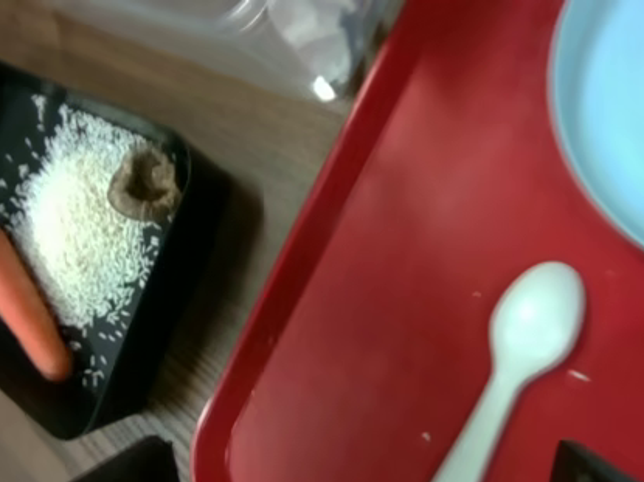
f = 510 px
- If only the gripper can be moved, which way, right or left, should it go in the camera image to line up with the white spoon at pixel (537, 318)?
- Right.
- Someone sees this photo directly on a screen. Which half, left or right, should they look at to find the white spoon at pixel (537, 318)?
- Right.
